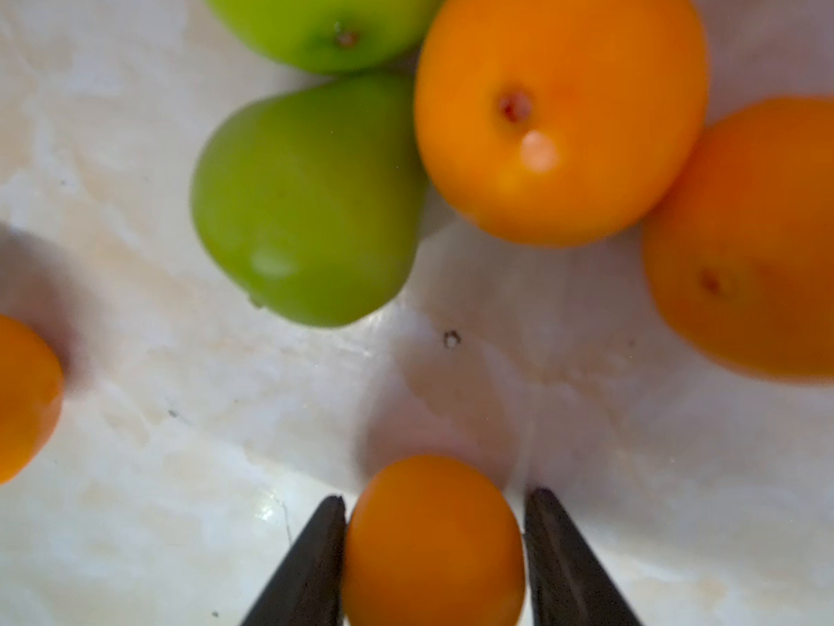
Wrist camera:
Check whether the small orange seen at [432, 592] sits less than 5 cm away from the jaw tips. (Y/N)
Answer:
Y
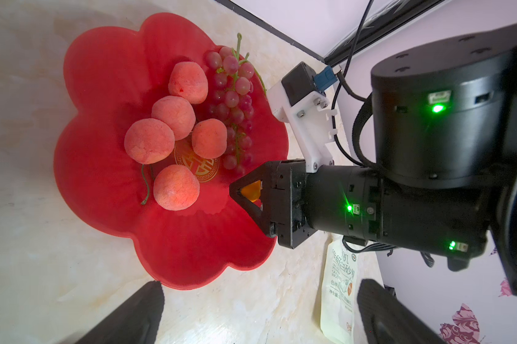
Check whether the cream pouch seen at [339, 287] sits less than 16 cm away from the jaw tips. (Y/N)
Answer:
N
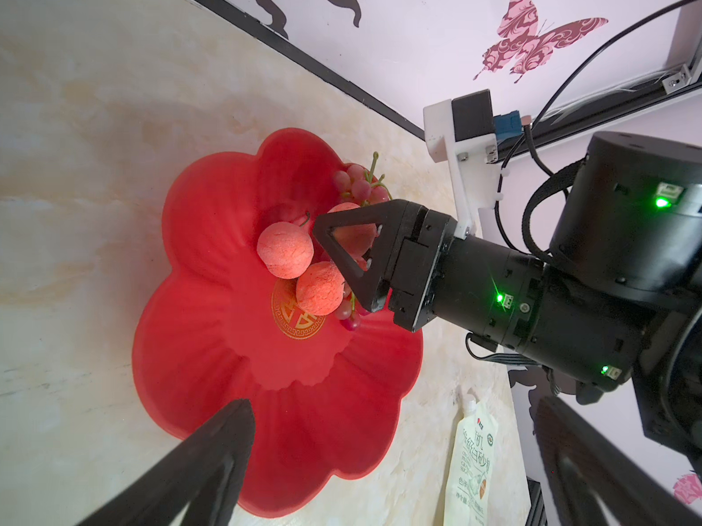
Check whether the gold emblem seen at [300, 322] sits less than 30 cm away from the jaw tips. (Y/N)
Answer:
Y
